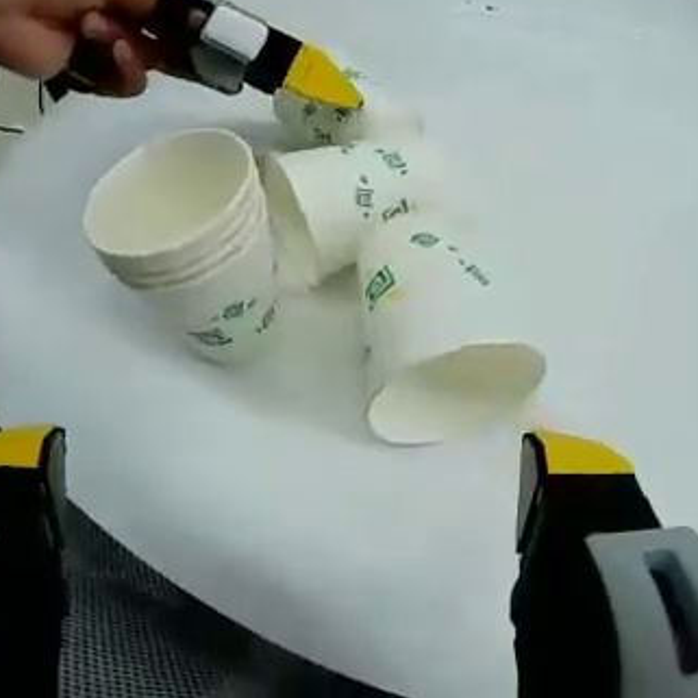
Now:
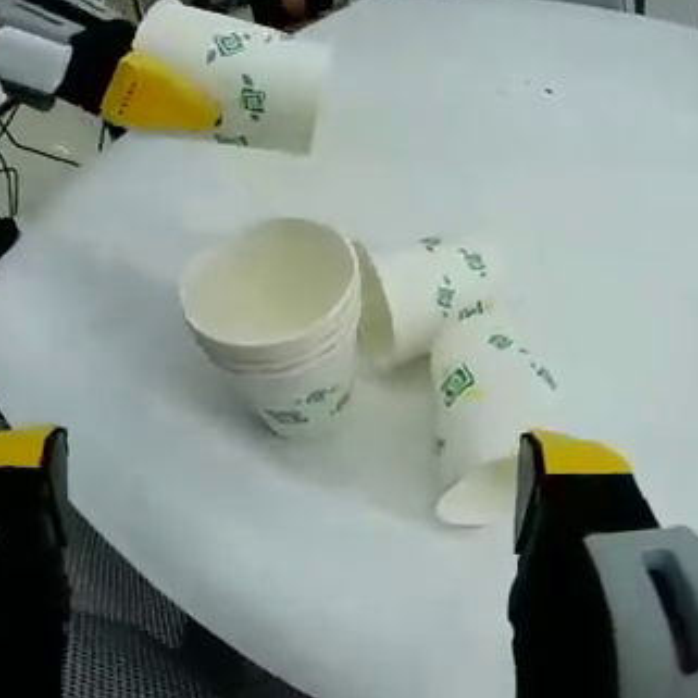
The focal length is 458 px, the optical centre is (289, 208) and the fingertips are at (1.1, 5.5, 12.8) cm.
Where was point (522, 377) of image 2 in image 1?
[451, 275]
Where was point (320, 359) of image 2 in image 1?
[225, 265]
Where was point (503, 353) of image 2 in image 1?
[428, 251]
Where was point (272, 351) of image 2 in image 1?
[171, 257]
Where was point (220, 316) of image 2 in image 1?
[121, 231]
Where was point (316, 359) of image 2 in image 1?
[220, 265]
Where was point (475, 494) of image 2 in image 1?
[405, 402]
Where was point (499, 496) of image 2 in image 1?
[433, 409]
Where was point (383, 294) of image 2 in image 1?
[294, 195]
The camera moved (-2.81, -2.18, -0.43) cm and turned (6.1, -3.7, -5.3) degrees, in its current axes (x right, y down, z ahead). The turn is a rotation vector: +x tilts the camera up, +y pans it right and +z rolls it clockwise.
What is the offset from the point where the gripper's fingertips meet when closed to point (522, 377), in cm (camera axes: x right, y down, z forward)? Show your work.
Same point in image 1: (451, 275)
Lens distortion: too large to triangulate
Depth ≈ 16.3 cm
Right of the camera ≈ 9.7 cm
Down from the camera ≈ 7.0 cm
From the fingertips = (right, down, depth) - fingertips = (9.7, 7.0, 16.3) - (1.1, 5.5, 12.8) = (8.6, 1.5, 3.5) cm
Between the fingers? no
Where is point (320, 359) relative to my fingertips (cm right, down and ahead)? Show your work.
Same point in image 1: (225, 265)
Lens distortion: small
Without the rotation = (225, 265) rotated by (-6.1, 3.7, 5.3) degrees = (247, 310)
Disparity in x = 247 - 320 = -73 px
Pixels from centre = 247 - 289 = -42 px
Depth = (focal length * move right - pixels from centre * move ahead) / disparity = (458 * (-2.81) - (-42) * (-0.43)) / (-73) = (-1286.98 - 18.06) / (-73) = -1305.04 / (-73) = 17.9 cm
Right of the camera ≈ 1.3 cm
Down from the camera ≈ 6.2 cm
From the fingertips = (right, down, depth) - fingertips = (1.3, 6.2, 17.9) - (1.1, 5.5, 12.8) = (0.2, 0.7, 5.1) cm
Between the fingers? no
